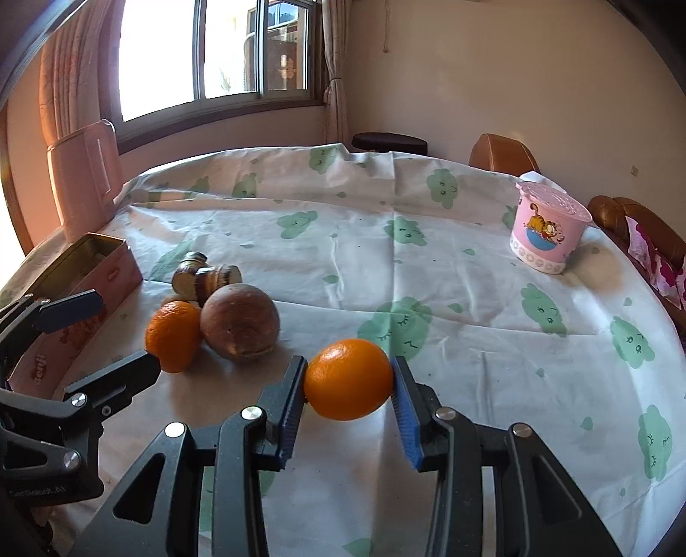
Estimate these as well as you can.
Someone ordered these by distance from the lens, farthest first: the pink cartoon cup at x=551, y=221, then the round orange at x=348, y=379. Is that wrong or correct? -> correct
If the gripper always grabs whichever remaining object is closest to the camera, would it grab the pink cartoon cup at x=551, y=221 later than the round brown fruit at x=239, y=318? -> yes
If the image is read out row by row starting from the top, is the pink cartoon cup at x=551, y=221 reached after the round orange at x=348, y=379? -> no
With pixel x increasing to the right, is the round brown fruit at x=239, y=318's x-coordinate minus the image centre's x positive or negative? -> negative
After the wrist spins the camera 180 degrees about its viewing axis, where does the round brown fruit at x=239, y=318 appear, left or right? -> right
Suppose a robot must pull the pink cartoon cup at x=551, y=221, not push it, so it ends up further off-centre in the image. Which side of the pink cartoon cup at x=551, y=221 should the gripper hold, left or right? -> right
